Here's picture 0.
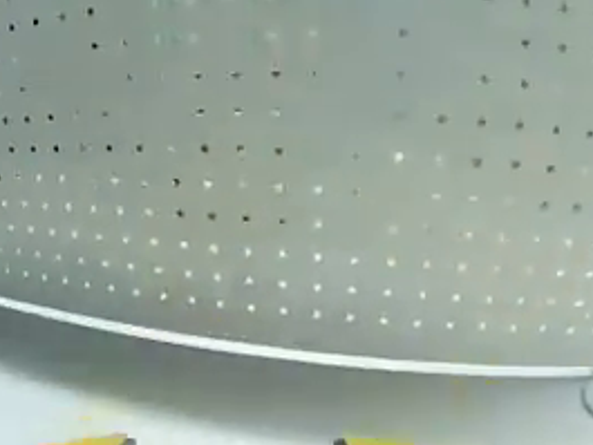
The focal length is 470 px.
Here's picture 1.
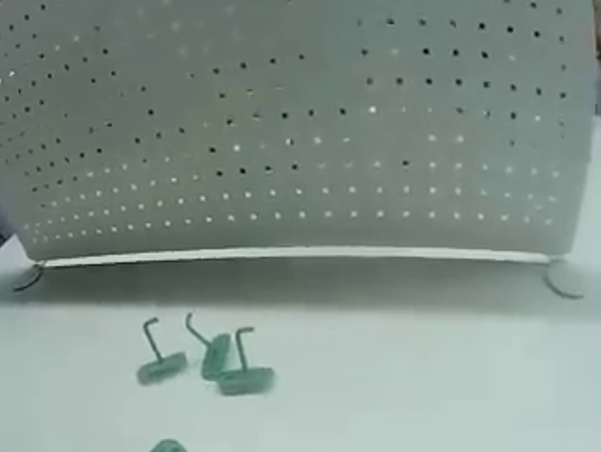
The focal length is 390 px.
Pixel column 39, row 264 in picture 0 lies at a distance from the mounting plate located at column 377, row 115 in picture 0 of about 32.8cm.
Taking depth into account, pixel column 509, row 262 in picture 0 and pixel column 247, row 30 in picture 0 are 23.4cm apart.
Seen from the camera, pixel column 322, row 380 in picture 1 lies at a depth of 28.0cm.
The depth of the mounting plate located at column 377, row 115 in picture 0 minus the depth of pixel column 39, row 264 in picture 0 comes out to -11.1cm.
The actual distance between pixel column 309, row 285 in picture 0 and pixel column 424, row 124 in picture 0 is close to 14.3cm.
